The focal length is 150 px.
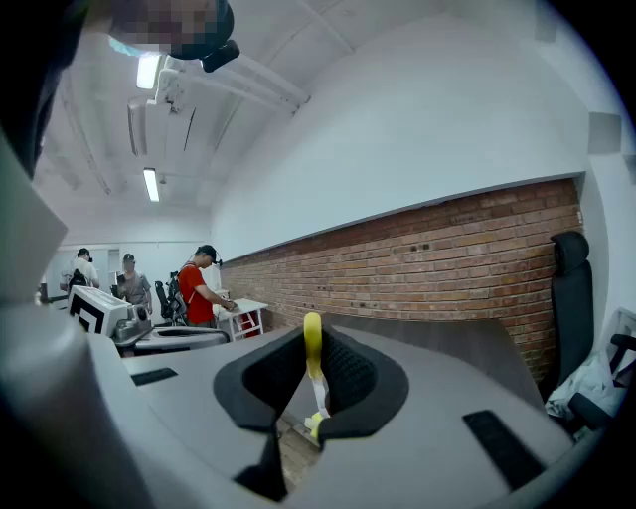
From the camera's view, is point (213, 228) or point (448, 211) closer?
point (448, 211)

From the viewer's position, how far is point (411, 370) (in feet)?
1.360

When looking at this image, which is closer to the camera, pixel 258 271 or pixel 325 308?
pixel 325 308

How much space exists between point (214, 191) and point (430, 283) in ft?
13.854

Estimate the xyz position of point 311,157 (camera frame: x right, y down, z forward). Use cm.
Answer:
(-4.7, -78.6, 112.1)

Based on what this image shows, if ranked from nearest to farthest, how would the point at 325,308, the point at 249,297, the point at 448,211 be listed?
the point at 448,211 → the point at 325,308 → the point at 249,297

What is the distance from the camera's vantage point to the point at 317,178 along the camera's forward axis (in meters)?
1.089

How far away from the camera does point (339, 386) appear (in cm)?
7.5

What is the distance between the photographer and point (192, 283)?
1.097 meters

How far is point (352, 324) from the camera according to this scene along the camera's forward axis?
0.926 metres

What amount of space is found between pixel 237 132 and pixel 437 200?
2.593 m

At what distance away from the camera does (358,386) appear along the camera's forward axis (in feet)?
0.208

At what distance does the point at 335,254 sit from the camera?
1.178 m

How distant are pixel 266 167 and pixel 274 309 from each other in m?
1.741

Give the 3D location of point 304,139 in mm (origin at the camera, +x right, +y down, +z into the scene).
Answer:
(-114, -1022, 1170)

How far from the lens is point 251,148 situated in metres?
1.906

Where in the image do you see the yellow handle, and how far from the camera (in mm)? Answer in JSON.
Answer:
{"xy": [313, 349], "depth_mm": 97}

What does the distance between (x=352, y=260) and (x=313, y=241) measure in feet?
1.351
